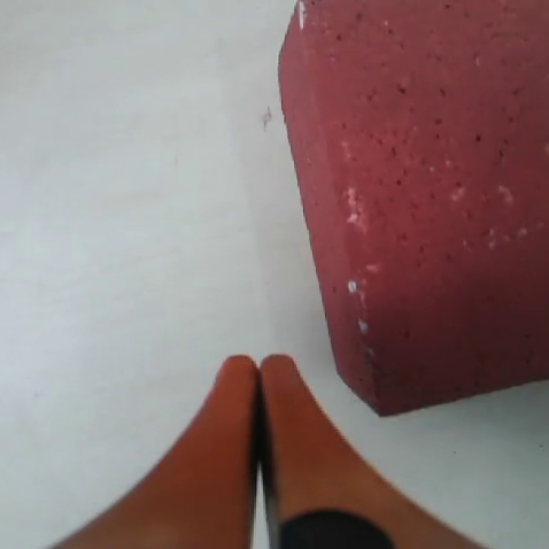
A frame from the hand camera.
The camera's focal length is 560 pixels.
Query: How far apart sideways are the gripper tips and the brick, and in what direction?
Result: 53mm to the right
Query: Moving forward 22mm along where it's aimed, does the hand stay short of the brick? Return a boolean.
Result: true
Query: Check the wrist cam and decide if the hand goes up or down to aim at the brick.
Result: up
